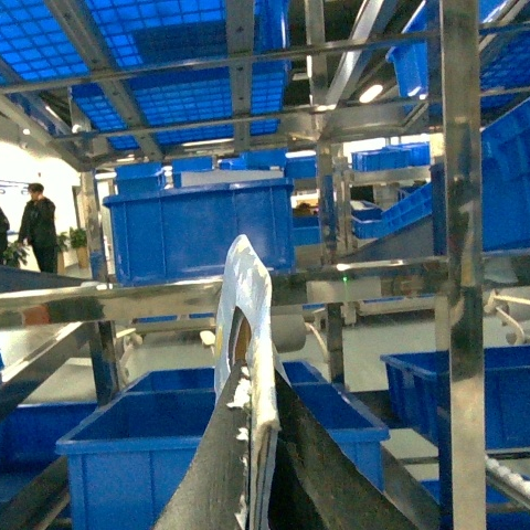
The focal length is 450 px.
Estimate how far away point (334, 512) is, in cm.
6.1
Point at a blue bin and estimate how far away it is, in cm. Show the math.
Pixel: (173, 234)
Edges: (114, 240), (290, 223)
Apparent span = sqrt((290 - 114)^2 + (240 - 223)^2) = 177 px
Actual span ≈ 32.4 cm
Distance = focal length * actual span / apparent span = 450 * 32.4 / 177 = 82.4 cm
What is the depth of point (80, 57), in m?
0.778
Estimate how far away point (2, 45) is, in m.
0.727
